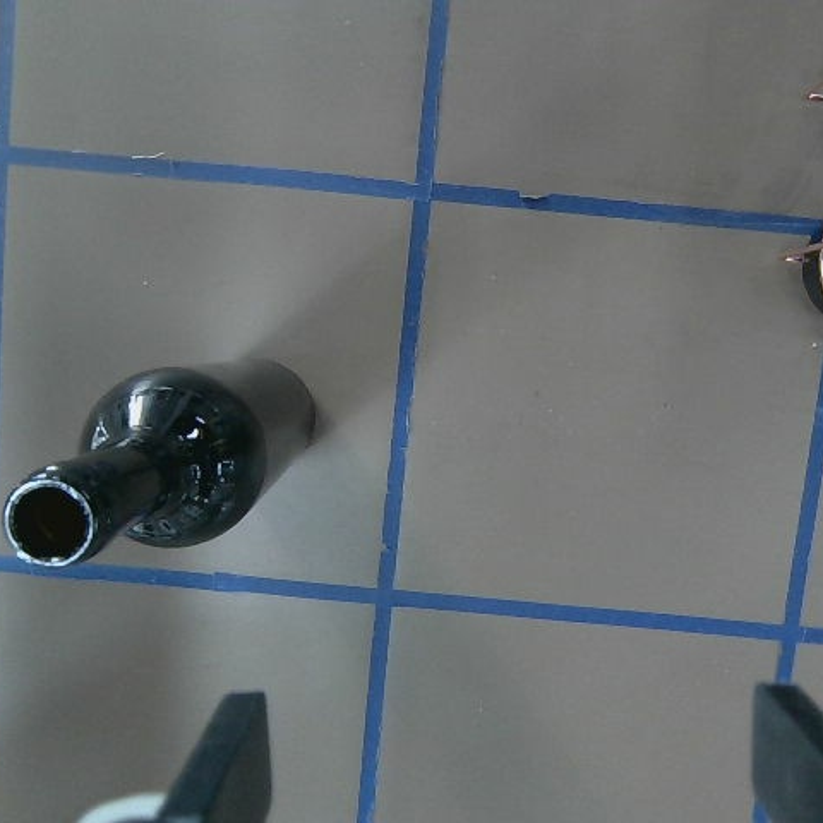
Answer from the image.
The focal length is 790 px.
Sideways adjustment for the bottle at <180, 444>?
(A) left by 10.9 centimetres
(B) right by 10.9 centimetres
A
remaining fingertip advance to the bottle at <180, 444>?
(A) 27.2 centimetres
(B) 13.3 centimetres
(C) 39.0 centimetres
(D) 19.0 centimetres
B
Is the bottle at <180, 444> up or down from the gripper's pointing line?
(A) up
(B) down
A
